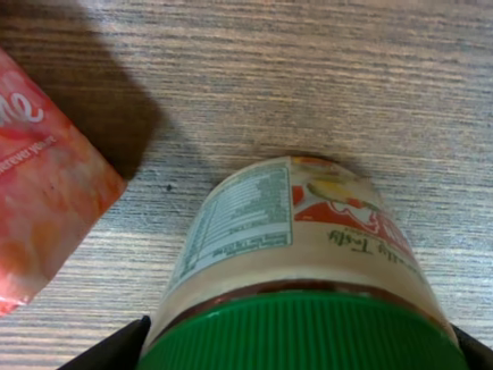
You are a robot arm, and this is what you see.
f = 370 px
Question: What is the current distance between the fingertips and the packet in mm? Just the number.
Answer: 70

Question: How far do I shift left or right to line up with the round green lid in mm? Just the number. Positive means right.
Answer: 3

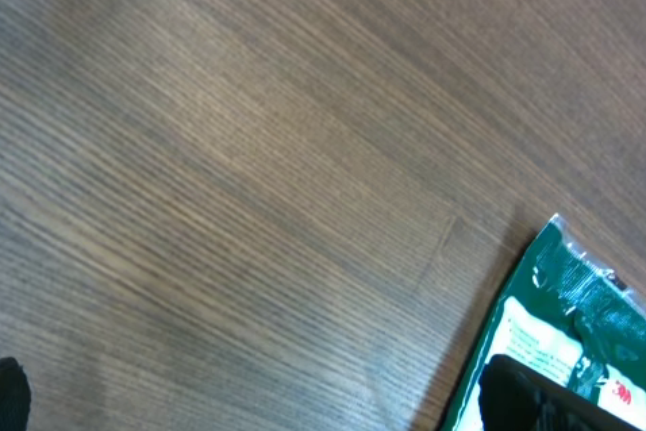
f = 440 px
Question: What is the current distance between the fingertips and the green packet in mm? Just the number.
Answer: 204

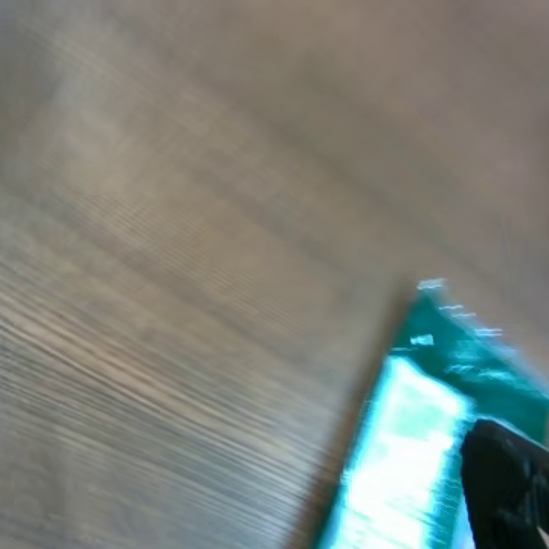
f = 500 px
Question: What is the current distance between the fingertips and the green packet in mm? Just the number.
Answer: 232

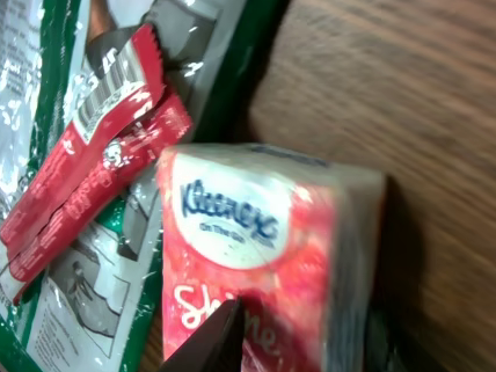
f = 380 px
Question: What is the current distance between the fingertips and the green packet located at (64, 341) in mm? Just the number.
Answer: 128

